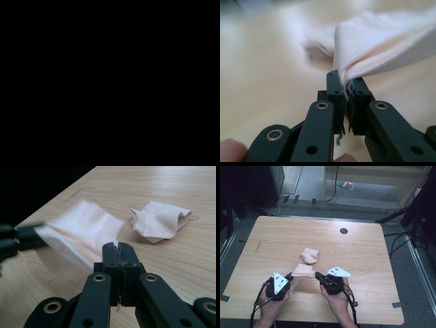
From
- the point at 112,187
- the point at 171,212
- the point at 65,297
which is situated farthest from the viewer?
the point at 112,187

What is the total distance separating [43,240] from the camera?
0.528 feet

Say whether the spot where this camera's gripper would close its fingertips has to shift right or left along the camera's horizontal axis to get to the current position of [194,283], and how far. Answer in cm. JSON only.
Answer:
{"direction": "right", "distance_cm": 9.8}

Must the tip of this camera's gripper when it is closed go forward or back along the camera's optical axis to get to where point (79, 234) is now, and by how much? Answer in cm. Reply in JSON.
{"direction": "forward", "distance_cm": 5.6}

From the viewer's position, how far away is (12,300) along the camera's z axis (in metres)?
0.235

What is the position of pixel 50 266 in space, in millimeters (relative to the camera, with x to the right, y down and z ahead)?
(-77, 26, 193)

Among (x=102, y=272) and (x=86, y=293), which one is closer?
(x=86, y=293)

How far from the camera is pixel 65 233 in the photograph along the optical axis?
0.166 meters

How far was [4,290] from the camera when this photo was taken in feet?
0.842

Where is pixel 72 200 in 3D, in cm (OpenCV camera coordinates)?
(-10.7, -13.9, 43.1)

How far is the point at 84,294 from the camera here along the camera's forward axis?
5.9 centimetres

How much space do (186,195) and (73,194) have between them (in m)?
0.318

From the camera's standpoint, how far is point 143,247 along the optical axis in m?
0.235

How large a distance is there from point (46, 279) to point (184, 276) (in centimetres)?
21.1

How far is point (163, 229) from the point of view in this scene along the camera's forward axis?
23.1 cm

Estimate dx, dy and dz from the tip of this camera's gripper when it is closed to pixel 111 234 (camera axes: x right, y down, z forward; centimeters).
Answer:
(-0.3, -2.1, 6.1)

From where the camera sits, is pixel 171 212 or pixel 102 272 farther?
pixel 171 212

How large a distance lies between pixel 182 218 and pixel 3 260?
249 mm

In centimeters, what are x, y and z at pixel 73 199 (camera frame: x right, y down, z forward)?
(-10.3, -14.1, 43.0)

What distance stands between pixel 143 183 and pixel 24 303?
369 mm

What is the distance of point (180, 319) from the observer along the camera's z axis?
4.8 cm

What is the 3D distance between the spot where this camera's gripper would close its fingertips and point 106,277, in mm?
43

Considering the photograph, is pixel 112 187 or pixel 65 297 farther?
pixel 112 187

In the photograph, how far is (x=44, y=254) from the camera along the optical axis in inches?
7.05

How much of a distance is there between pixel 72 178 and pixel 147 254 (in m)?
0.517

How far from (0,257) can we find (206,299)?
0.473 feet

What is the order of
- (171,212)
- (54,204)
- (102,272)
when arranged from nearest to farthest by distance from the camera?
1. (102,272)
2. (171,212)
3. (54,204)
